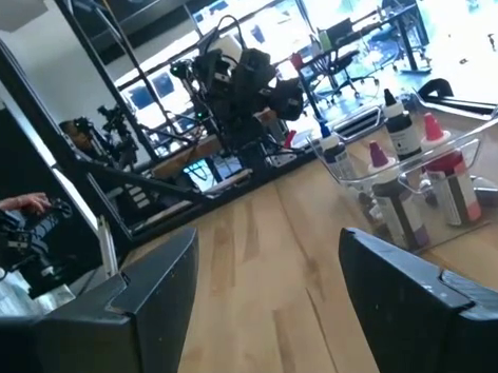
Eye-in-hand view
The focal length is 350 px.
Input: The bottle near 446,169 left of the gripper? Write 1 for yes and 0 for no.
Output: 0
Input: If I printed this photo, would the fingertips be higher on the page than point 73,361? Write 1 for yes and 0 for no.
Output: 1
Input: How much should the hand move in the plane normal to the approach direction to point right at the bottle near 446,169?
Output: right 179 millimeters, then down 40 millimeters
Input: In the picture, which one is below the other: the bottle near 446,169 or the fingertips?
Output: the fingertips
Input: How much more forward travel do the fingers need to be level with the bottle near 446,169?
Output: 213 millimeters
